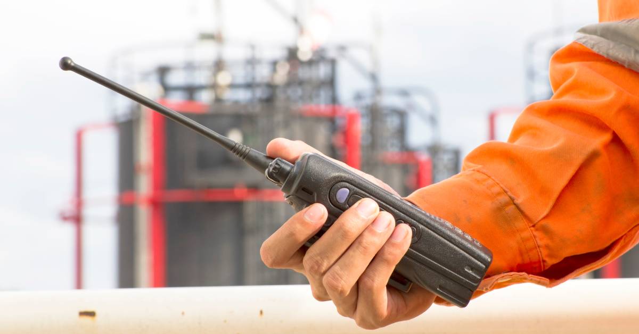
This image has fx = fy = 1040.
<question>Give me the depth of the two-way radio at (341, 191). [centimetres] Reply in plain English.</question>
<answer>61.3 cm.</answer>
<question>How long do you think the two-way radio at (341, 191) is (centimetres)? Reply in plain English.</question>
<answer>I make the two-way radio at (341, 191) about 28.5 cm.</answer>
<question>To pick up the sleeve cuff at (486, 226), how wide is it across (centimetres)? Reply in plain English.</question>
<answer>9.5 cm or so.</answer>
<question>Can you estimate how far the two-way radio at (341, 191) is from the sleeve cuff at (486, 226) (centimetres)? Reply in plain English.</question>
<answer>Straight line: 12.5 cm.</answer>
<question>How far should the jaws open to grab the two-way radio at (341, 191) (centimetres)? Reply in plain English.</question>
<answer>Around 5.2 cm, I'd say.</answer>
